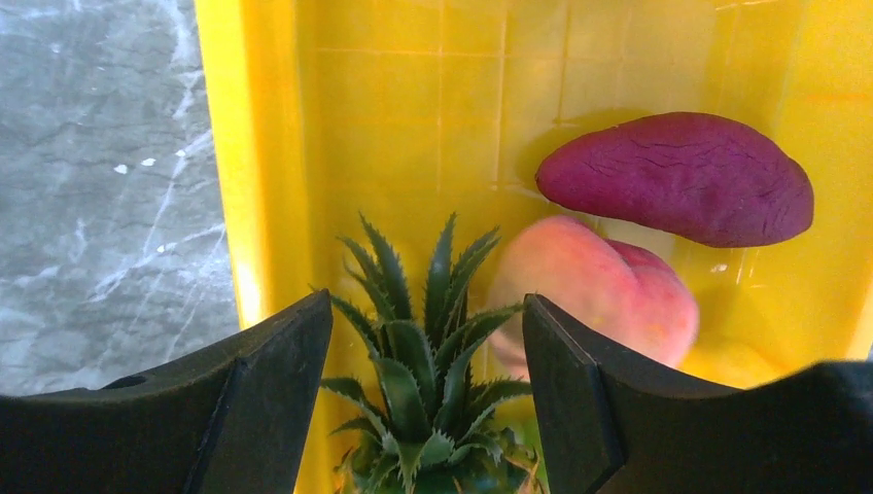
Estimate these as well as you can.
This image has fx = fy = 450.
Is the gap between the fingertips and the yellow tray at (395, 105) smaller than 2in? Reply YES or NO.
NO
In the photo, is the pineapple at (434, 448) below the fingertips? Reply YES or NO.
YES
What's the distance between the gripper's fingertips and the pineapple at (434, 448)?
0.052m
